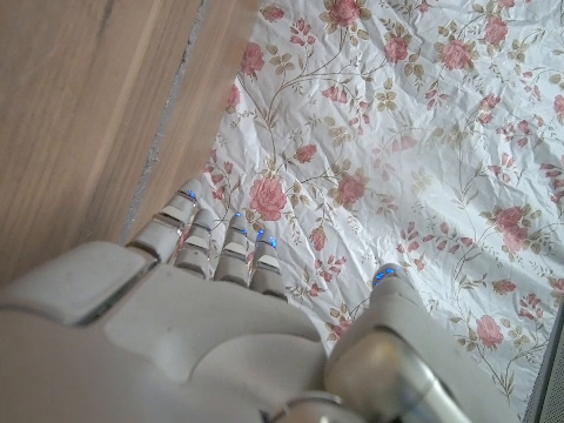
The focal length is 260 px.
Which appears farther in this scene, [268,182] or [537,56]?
[537,56]

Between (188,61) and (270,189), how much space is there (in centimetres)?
29.2

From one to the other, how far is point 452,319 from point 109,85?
68.8cm

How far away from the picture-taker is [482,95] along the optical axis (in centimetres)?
57.8

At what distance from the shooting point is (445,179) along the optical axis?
1.944ft

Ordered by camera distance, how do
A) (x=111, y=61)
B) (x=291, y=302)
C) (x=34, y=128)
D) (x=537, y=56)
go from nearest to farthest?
(x=34, y=128) → (x=111, y=61) → (x=291, y=302) → (x=537, y=56)

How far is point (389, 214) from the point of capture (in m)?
0.573

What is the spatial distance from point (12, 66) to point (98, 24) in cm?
5.6

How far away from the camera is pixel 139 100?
0.673ft

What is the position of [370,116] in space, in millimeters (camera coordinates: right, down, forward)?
(181, -180, 567)

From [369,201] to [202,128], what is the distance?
0.360m

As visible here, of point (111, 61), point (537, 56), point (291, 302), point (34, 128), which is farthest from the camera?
point (537, 56)

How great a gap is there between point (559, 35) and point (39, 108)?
35.09 inches

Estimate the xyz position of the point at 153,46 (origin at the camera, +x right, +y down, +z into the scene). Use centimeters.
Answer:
(-10.2, -12.0, 20.3)

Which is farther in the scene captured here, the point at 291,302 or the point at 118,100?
the point at 291,302

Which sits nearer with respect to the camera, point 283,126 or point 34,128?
point 34,128

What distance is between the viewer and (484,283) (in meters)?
0.603

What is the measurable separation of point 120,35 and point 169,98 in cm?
10.0

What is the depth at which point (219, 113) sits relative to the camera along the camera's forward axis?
487 mm

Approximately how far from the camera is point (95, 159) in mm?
172

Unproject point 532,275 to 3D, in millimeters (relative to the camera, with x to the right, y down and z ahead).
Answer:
(540, 130, 612)

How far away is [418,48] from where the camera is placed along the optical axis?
56.4 centimetres

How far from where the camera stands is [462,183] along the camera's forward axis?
59.5 cm
